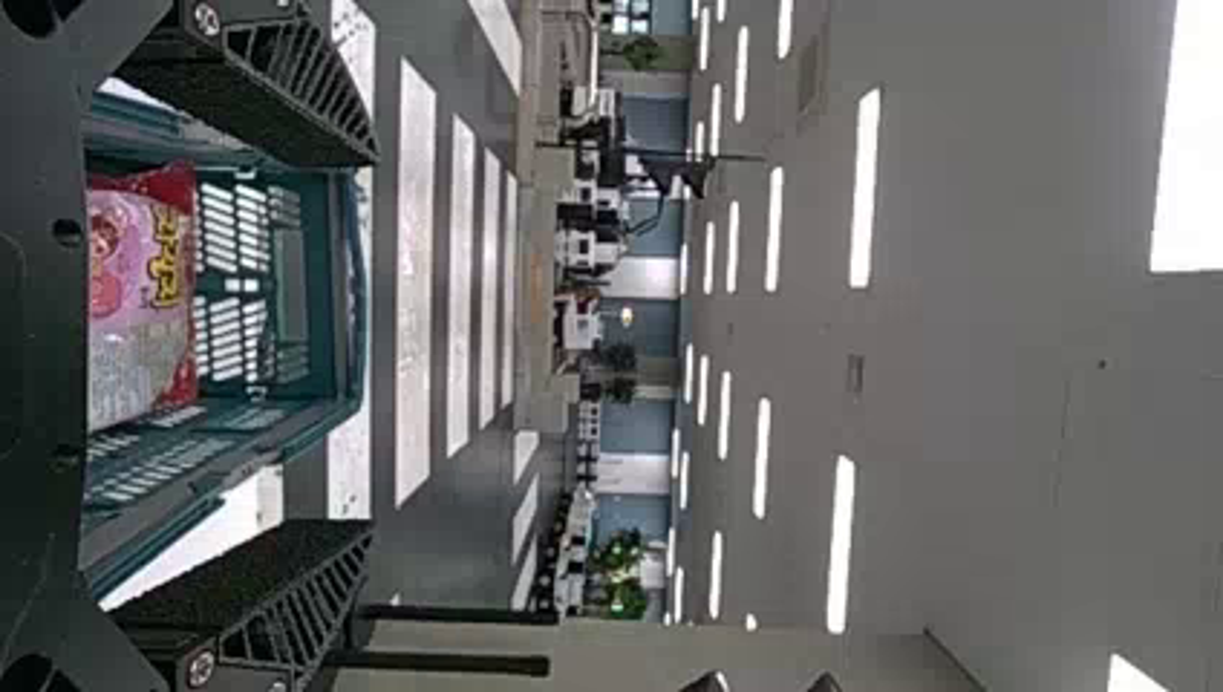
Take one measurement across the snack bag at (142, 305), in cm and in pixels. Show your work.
Real size ≈ 15.9 cm
Edges: (141, 177), (144, 411)
Size in the image = √((144 - 141)² + (411 - 177)²) = 234 px
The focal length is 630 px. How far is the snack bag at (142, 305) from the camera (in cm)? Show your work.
Distance = focal length × real size / size in the image = 630 × 15.9 / 234 = 42.8 cm
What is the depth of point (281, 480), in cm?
207.7
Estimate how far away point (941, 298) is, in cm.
309.5
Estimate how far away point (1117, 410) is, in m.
1.960
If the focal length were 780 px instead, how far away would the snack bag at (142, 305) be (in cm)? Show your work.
Distance = focal length × real size / size in the image = 780 × 15.9 / 234 = 53.0 cm
